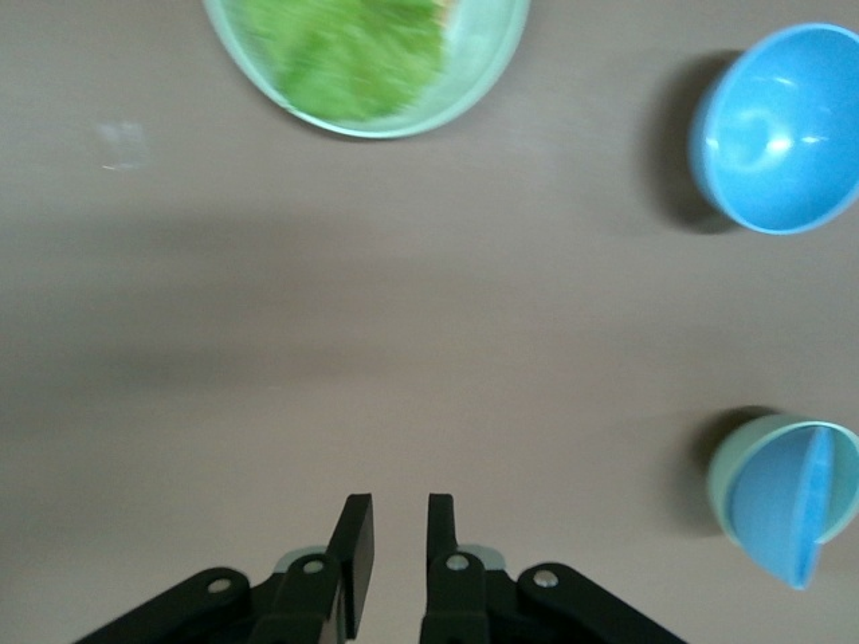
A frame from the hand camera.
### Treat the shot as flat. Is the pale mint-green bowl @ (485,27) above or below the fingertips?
above

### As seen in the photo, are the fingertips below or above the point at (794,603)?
above

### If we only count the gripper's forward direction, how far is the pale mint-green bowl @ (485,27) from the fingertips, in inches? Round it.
8

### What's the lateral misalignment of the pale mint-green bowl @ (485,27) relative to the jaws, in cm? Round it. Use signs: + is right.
4

